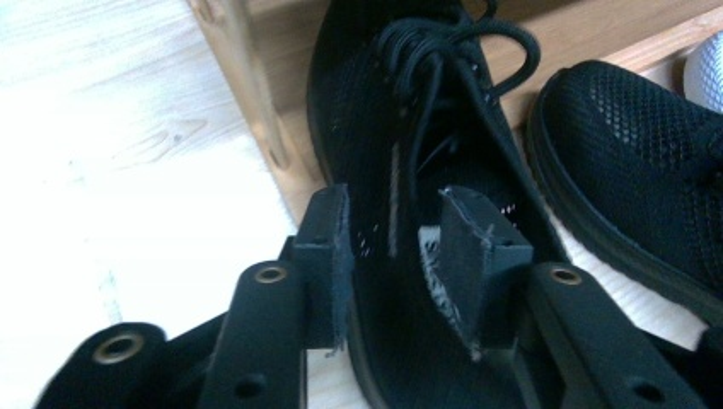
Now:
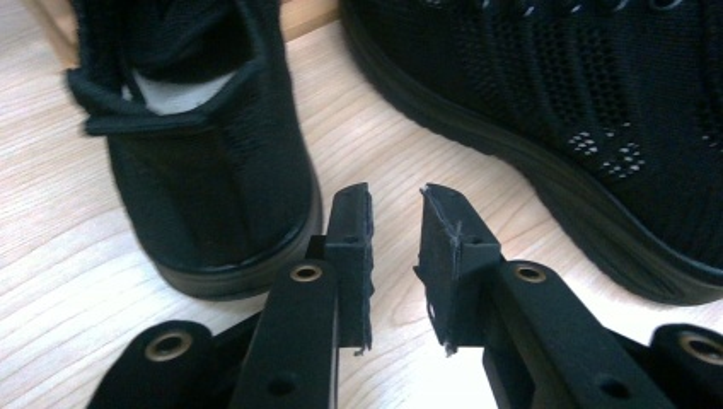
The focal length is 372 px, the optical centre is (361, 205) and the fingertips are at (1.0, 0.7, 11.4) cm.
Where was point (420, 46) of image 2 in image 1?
[630, 200]
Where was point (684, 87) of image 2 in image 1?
out of view
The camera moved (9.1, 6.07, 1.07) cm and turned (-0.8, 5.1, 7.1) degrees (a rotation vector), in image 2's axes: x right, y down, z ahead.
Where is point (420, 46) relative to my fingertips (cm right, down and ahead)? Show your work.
Match in image 1: (630, 200)
Lens distortion: small
Without the rotation = (630, 200) rotated by (0.8, -5.1, -7.1) degrees = (580, 166)
Disparity in x = 580 - 420 = 160 px
Pixels from centre = 580 - 361 = 219 px
Depth = (focal length × move right - pixels from centre × move ahead) / disparity = (372 × 9.1 - 219 × 1.07) / 160 = (3385.2 - 234.33) / 160 = 3150.87 / 160 = 19.7 cm
Right of the camera = (x - centre x) × depth / focal length = (420 - 361) × 19.7 / 372 = 3.1 cm
Down from the camera = (y - centre y) × depth / focal length = (46 - 205) × 19.7 / 372 = -8.4 cm
From the fingertips = (right, down, depth) - fingertips = (3.1, -8.4, 19.7) - (1.0, 0.7, 11.4) = (2.1, -9.1, 8.3) cm
Would closing now pinch that exact spot? no
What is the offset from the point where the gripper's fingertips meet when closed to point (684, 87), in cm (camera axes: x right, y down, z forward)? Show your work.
Match in image 1: out of view, so can't triangulate
Depth ≈ 13.3 cm
Right of the camera ≈ 11.7 cm
Down from the camera ≈ -4.3 cm
From the fingertips = (right, down, depth) - fingertips = (11.7, -4.3, 13.3) - (1.0, 0.7, 11.4) = (10.7, -5.0, 1.9) cm
Would closing now pinch that exact spot? no
